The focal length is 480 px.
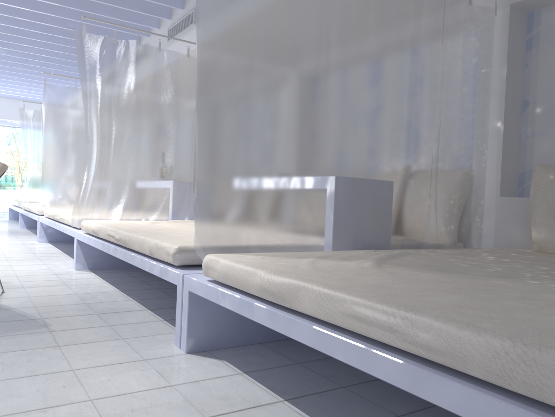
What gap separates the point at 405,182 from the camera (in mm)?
2634

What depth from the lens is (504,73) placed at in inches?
117

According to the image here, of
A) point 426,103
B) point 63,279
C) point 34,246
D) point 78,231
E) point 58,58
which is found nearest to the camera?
point 426,103

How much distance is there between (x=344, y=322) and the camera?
3.70 ft

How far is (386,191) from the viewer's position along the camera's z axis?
8.38 feet

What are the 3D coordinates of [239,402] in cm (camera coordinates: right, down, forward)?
(-12, 58, 145)

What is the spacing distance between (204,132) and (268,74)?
406mm

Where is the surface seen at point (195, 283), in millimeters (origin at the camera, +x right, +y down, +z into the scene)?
(-308, 283, 1814)

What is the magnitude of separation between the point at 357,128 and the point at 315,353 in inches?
43.3

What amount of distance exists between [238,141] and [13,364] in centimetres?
118

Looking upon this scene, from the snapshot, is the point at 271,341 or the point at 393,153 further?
the point at 393,153

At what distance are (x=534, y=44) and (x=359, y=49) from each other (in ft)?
4.61

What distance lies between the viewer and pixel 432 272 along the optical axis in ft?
5.13

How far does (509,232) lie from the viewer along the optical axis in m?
2.91

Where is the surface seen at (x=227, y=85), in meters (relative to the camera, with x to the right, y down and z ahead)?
(-0.21, -0.51, 2.00)

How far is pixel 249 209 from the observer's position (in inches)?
81.7

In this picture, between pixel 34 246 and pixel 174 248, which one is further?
pixel 34 246

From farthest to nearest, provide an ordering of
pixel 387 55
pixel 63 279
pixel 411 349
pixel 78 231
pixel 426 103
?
pixel 78 231, pixel 63 279, pixel 426 103, pixel 387 55, pixel 411 349

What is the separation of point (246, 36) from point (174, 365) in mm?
1349

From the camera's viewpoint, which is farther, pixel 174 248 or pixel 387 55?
pixel 387 55

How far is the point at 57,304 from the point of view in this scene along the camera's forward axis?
8.44 ft

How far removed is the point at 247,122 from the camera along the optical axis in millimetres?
2063

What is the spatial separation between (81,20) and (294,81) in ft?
13.2
